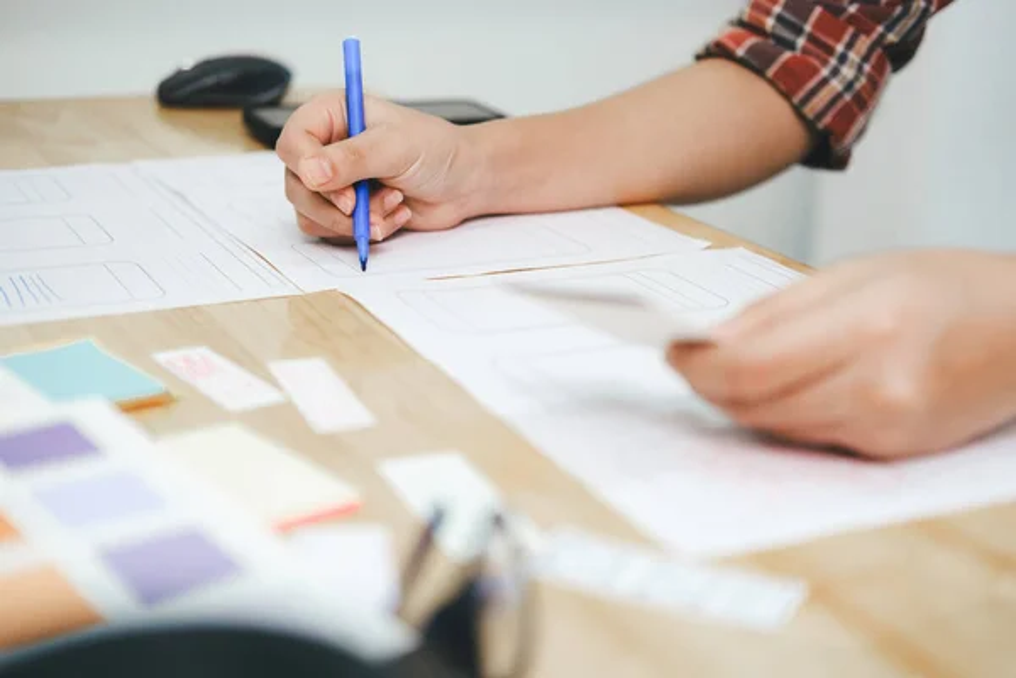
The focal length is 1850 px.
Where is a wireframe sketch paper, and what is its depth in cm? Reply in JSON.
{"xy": [402, 255], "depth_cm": 97.0}
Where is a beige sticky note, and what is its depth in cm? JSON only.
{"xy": [263, 475], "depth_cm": 68.0}
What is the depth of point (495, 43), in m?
1.74
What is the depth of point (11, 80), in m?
1.52
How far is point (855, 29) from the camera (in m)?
1.12
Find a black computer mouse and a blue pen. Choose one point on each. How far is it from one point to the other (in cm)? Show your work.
Black computer mouse: pixel (226, 83), depth ≈ 141.0 cm
Blue pen: pixel (353, 131), depth ≈ 96.6 cm
Offset in the image plane ≈ 15.9 cm
Depth offset = 141.0 − 96.6 = 44.4 cm
Distance = √(offset in the image plane² + depth offset²) = √(15.9² + 44.4²) = 47.2 cm
